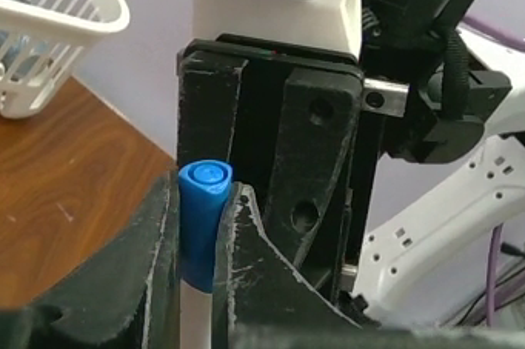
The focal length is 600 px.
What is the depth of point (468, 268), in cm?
82.0
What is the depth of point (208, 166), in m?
0.137
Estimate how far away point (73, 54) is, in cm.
61.0
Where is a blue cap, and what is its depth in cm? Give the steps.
Position in the image: (205, 182)
Edge pixels: (205, 160), (205, 291)
Size in the image = 291 - 160 = 131 px
Physical size ~ 2.8 cm
Depth = focal length * physical size / size in the image = 600 * 2.8 / 131 = 12.8 cm
